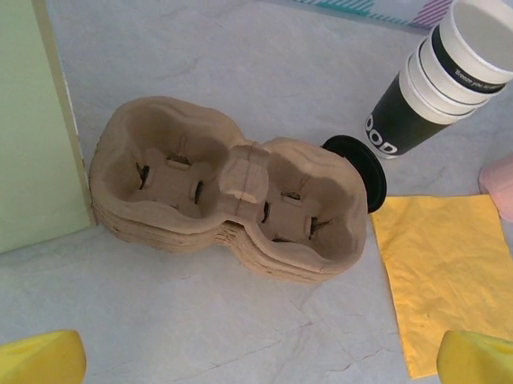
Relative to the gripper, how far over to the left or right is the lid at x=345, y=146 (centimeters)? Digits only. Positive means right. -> 9.5
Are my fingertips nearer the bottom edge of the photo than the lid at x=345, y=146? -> yes
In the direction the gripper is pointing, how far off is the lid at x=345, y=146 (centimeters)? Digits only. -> 31.3
